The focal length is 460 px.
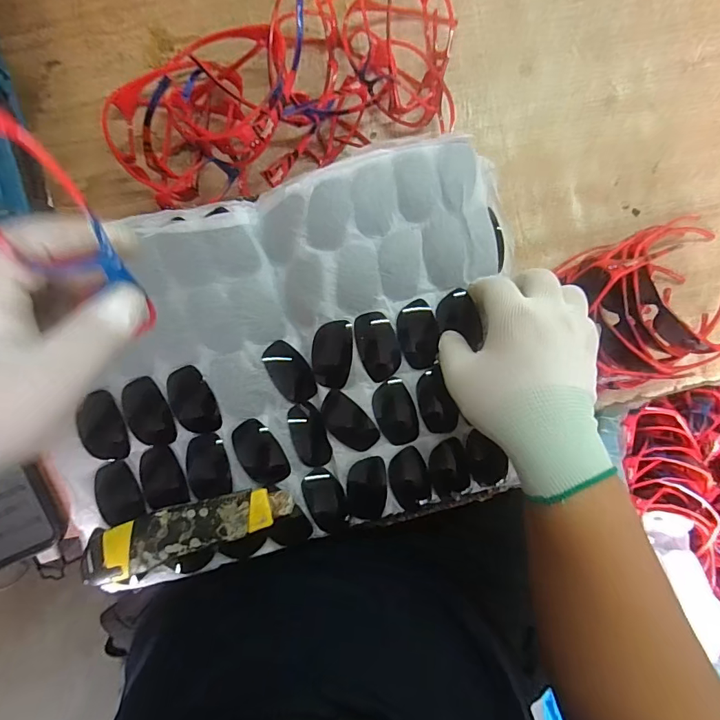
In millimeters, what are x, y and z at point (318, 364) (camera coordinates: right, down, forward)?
(-36, 4, 392)

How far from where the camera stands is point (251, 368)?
36.8 centimetres

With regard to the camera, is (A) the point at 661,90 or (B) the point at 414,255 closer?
(B) the point at 414,255

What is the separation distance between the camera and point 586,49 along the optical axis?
0.49 meters

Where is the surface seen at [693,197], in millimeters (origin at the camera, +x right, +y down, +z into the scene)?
(370, -180, 509)

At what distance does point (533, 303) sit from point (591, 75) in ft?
1.14

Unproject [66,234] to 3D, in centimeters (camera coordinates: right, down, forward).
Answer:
(-13.1, -5.6, 20.5)

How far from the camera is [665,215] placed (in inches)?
19.93

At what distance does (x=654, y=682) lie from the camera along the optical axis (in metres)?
0.28

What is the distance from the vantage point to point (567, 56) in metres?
0.49

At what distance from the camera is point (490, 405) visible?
0.29 metres

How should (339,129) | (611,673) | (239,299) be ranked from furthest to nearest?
(339,129) > (239,299) > (611,673)

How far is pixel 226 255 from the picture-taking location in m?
0.36

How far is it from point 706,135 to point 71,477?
71.1cm

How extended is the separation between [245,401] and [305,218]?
0.15 metres

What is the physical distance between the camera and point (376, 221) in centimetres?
36.2

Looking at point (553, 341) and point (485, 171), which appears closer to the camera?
point (553, 341)

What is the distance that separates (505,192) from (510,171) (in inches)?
0.89

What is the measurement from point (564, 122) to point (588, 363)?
1.038 feet

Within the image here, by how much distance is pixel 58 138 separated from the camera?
45.6 cm

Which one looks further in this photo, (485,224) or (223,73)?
(223,73)

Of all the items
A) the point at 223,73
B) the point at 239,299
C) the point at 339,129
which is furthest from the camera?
the point at 339,129

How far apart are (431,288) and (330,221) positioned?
9.6 cm
